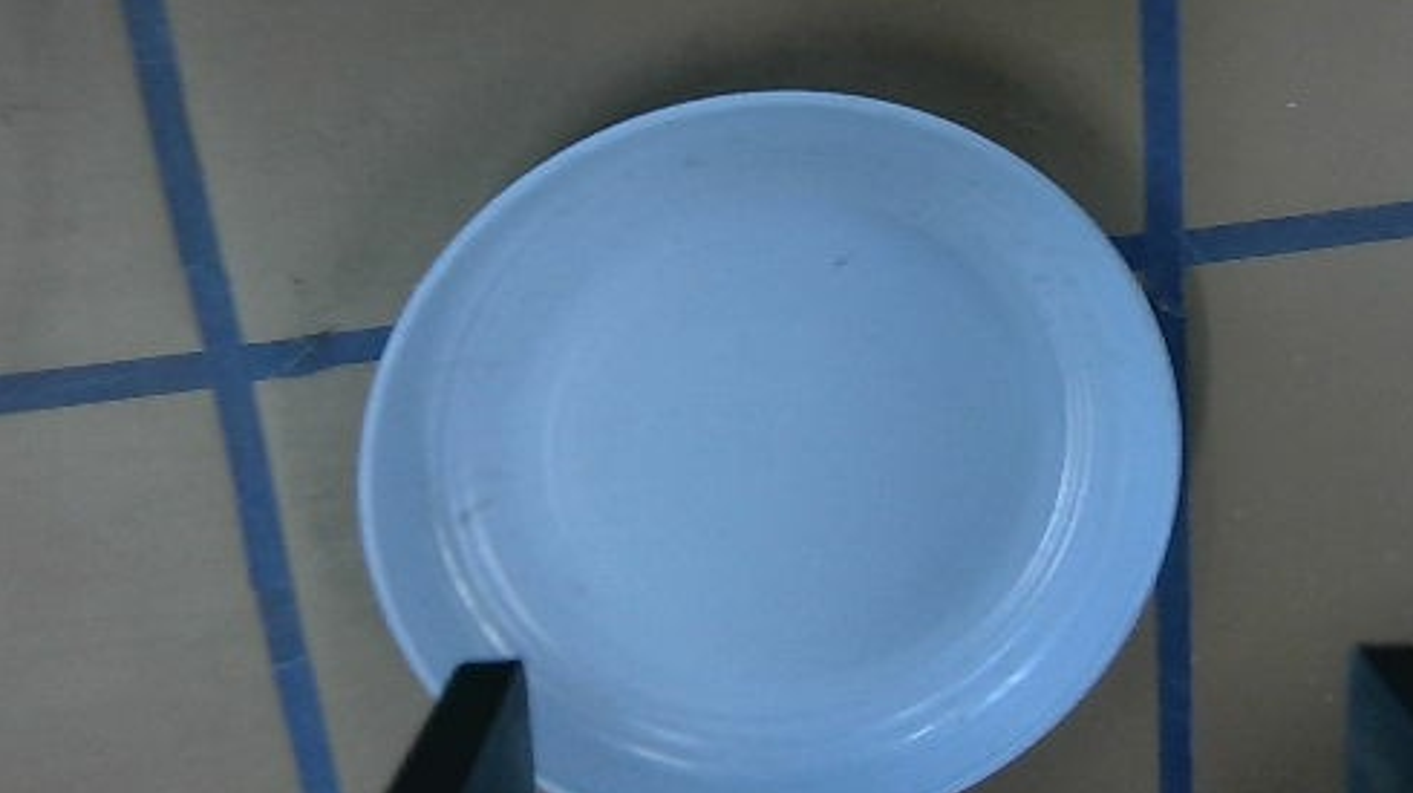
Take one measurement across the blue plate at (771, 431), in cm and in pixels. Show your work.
Actual span ≈ 19.9 cm
Edges: (485, 211), (1062, 716)
Span in pixels = √((1062 − 485)² + (716 − 211)²) = 767 px
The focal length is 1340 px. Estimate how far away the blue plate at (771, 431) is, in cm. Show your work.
Distance = focal length × actual span ÷ span in pixels = 1340 × 19.9 ÷ 767 = 34.8 cm
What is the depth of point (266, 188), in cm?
32.0
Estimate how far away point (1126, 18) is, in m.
0.328
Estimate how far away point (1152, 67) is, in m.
0.331
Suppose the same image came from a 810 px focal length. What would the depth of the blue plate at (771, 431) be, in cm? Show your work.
Distance = focal length × actual span ÷ span in pixels = 810 × 19.9 ÷ 767 = 21.0 cm
